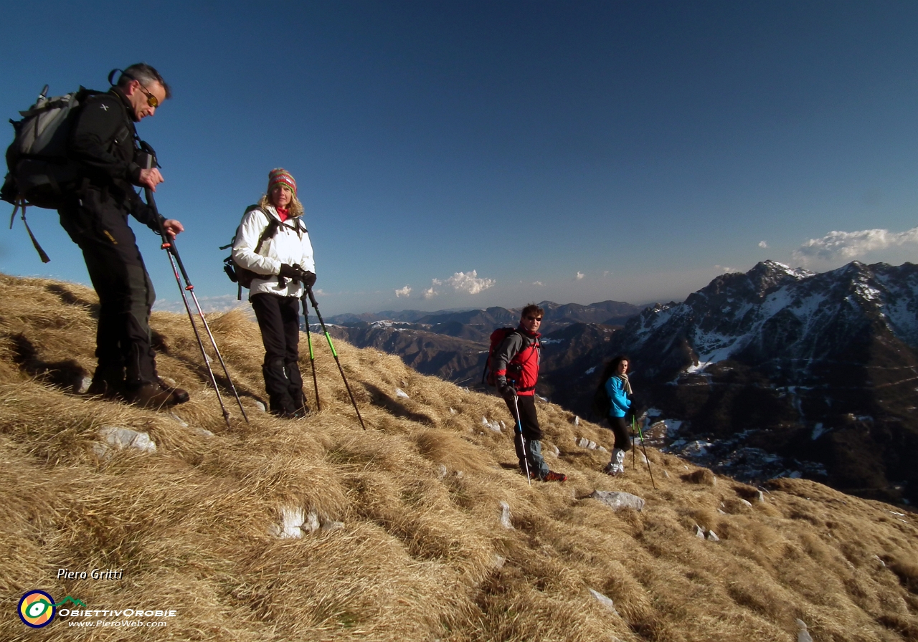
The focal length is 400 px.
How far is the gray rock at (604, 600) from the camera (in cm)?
419.5
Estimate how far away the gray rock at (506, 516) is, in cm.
530.9
